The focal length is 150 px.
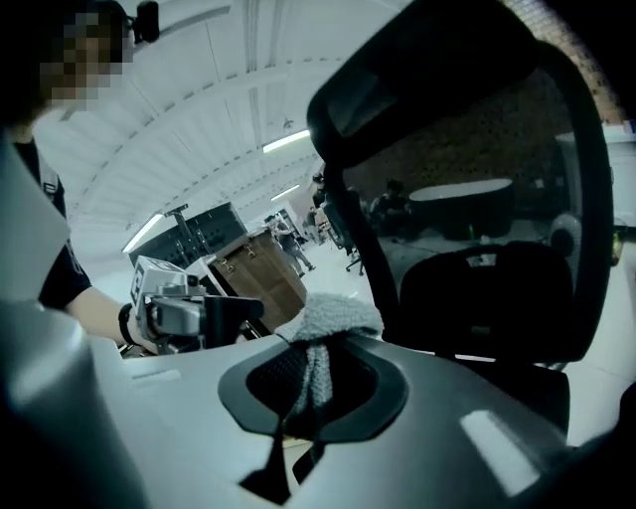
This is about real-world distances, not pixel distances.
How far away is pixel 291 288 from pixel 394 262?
0.541 meters

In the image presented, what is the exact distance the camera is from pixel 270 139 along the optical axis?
2.522 meters

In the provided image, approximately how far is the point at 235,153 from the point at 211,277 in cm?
287.7

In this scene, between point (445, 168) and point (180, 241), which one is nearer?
point (445, 168)

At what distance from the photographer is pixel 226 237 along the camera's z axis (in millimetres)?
1405

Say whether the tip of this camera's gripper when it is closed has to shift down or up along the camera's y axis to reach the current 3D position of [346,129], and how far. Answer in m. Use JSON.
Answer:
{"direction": "up", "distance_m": 0.265}

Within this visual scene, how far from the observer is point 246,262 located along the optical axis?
2.163 ft

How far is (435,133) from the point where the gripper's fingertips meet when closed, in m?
0.301

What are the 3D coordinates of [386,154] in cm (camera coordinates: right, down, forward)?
(11.9, -17.9, 22.5)

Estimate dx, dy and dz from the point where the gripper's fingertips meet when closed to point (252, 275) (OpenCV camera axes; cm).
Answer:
(-30.8, 4.5, 57.3)

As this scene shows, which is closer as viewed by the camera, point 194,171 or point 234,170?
point 194,171

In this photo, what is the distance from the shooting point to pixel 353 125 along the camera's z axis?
202 mm

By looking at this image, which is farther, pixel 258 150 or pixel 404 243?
pixel 258 150

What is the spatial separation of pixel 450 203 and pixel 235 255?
0.745 metres

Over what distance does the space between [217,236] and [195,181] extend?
2.065m

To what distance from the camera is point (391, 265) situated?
296mm

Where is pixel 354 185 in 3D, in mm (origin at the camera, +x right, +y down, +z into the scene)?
(75, -149, 300)

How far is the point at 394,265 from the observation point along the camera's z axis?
0.291 metres

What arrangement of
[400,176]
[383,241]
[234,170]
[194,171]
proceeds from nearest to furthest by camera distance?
[400,176]
[383,241]
[194,171]
[234,170]

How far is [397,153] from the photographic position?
0.211 m

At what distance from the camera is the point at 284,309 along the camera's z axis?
2.443ft

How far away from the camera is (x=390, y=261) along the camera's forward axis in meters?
0.296

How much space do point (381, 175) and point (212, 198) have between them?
169.86 inches

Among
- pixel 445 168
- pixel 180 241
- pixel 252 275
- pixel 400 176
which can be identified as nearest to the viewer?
pixel 445 168

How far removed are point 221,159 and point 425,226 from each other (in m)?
3.304

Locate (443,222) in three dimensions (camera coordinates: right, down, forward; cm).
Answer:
(19.9, -5.3, 19.8)

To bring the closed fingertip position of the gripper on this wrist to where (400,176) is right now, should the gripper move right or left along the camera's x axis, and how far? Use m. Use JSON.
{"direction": "right", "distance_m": 0.149}
